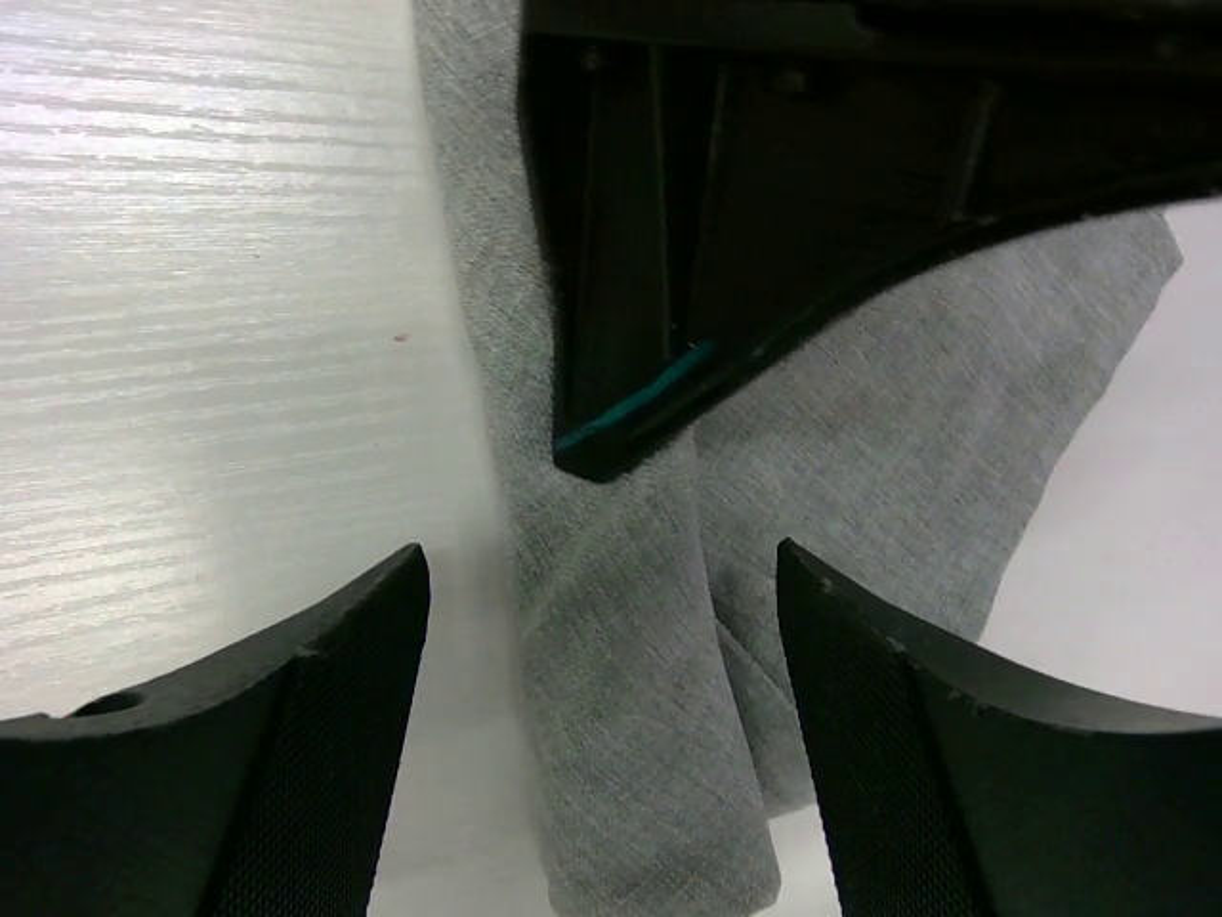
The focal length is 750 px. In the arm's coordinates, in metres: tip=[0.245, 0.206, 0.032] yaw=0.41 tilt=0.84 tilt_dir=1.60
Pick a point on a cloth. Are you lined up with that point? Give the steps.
Cloth: pixel (902, 444)
Going straight down, the gripper lands at: (570, 548)
Offset right in the picture ≈ 0.098 m
Offset up in the picture ≈ 0.018 m
Picture right, in the arm's axes = (cos(yaw), sin(yaw)) = (cos(0.41), sin(0.41)) = (0.917, 0.399)
Picture up, in the arm's axes = (-sin(yaw), cos(yaw)) = (-0.399, 0.917)
Move = offset right × picture right + offset up × picture up = 0.098 × (0.917, 0.399) + 0.018 × (-0.399, 0.917) = (0.083, 0.056) m
New position = tip + move = (0.245, 0.206) + (0.083, 0.056) = (0.328, 0.262) m
Distance to move = √(0.083² + 0.056²) = 0.100 m
Lined up (within 0.02 m)? 0.100 ≥ 0.02, so no
